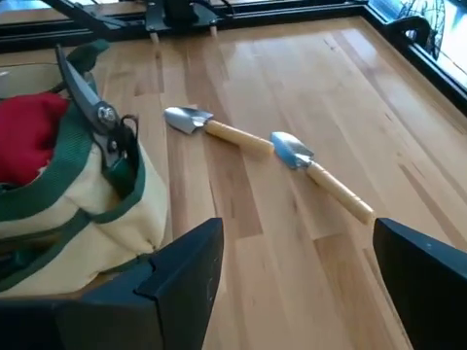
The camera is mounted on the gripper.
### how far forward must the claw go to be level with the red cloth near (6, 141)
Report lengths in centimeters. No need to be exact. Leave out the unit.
8

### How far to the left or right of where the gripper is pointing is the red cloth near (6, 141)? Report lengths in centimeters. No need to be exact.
17 to the left

